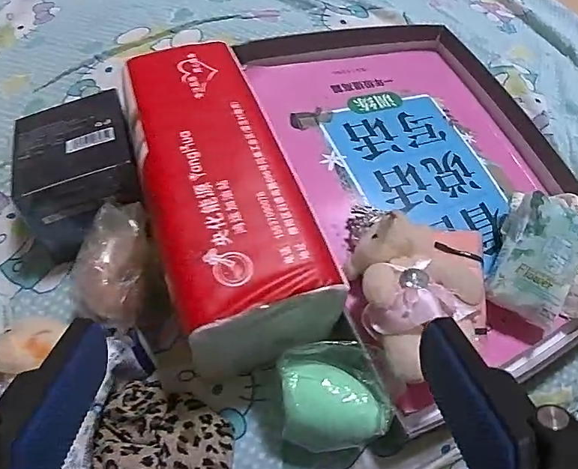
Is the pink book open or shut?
Shut
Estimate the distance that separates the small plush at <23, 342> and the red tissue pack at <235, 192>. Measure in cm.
12.9 cm.
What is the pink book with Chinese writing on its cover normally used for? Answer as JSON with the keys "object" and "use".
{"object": "pink book", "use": "reading and learning"}
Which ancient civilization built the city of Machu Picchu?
The Inca civilization built Machu Picchu.
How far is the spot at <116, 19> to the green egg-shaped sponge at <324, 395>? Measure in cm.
40.6 cm.
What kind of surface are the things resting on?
A pale blue patterned cloth
